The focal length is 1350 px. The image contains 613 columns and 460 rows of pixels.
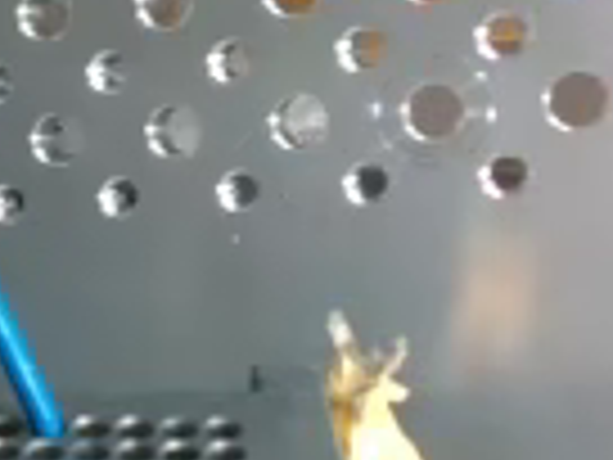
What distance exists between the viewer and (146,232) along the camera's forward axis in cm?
22.2

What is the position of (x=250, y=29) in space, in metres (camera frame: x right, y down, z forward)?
(-0.009, -0.031, 0.218)

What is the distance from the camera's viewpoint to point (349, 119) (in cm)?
21.5

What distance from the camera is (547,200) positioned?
210 mm

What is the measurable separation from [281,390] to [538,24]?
0.103 metres

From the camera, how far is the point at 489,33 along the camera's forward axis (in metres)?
0.211

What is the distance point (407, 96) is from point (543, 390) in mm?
49

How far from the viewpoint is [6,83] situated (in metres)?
0.227

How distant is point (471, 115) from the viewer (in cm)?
21.1

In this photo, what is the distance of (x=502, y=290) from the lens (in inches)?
8.36

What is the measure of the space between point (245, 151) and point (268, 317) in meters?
0.027

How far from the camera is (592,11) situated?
0.207 metres

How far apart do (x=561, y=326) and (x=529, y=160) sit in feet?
0.083

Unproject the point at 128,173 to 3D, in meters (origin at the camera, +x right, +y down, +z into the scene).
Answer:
(-0.029, -0.009, 0.222)

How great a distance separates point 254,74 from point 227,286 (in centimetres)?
3.4

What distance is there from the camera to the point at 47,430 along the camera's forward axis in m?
0.111

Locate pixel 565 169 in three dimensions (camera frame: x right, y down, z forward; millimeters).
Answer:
(37, -8, 209)
